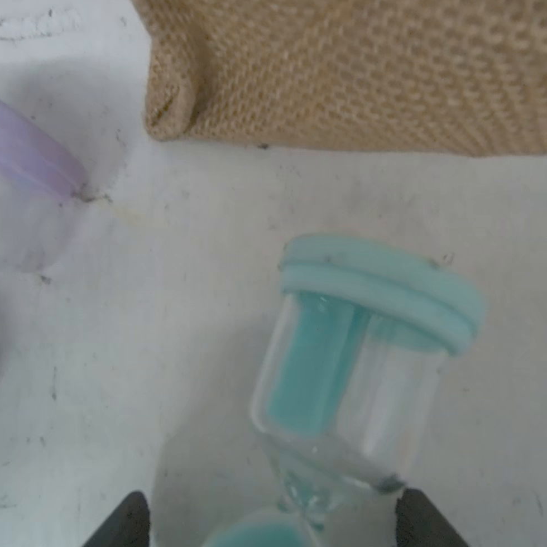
> By how much, and which way, is the canvas bag located at (444,48) off to the side of the gripper in centimeters?
right by 3.5
> Along the tool's pointing axis, how far past the tip is the canvas bag located at (444,48) in centimeters?
2.2
